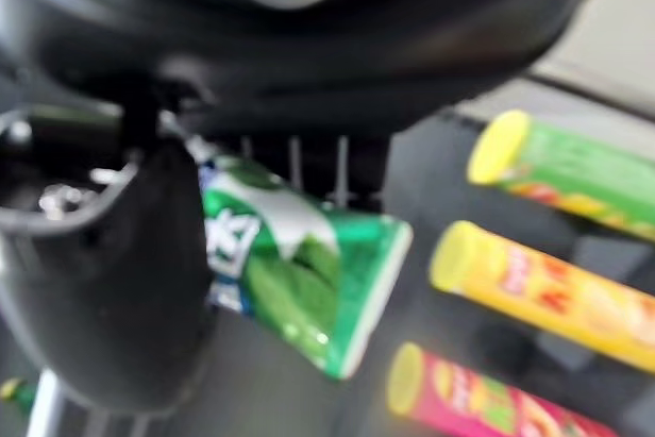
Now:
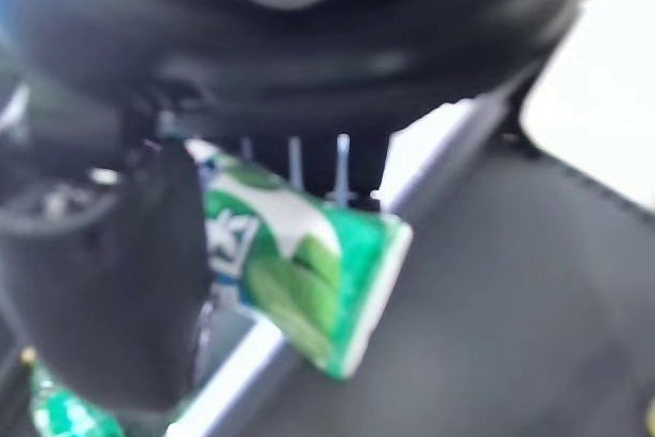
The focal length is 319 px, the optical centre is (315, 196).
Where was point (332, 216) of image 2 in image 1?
moved
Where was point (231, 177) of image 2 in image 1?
moved
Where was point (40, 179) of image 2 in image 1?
moved
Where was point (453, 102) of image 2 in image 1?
on the gripper
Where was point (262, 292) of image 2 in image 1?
moved
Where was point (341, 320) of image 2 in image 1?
moved
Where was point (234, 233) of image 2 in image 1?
moved
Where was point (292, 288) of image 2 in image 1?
moved
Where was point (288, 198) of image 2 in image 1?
moved
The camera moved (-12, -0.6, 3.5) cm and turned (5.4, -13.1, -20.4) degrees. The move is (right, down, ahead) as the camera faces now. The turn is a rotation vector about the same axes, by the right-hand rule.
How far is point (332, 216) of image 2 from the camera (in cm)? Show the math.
In image 1: it moved, so can't triangulate
Depth ≈ 9.3 cm
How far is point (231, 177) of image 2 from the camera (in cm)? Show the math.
In image 1: it moved, so can't triangulate
Depth ≈ 9.7 cm
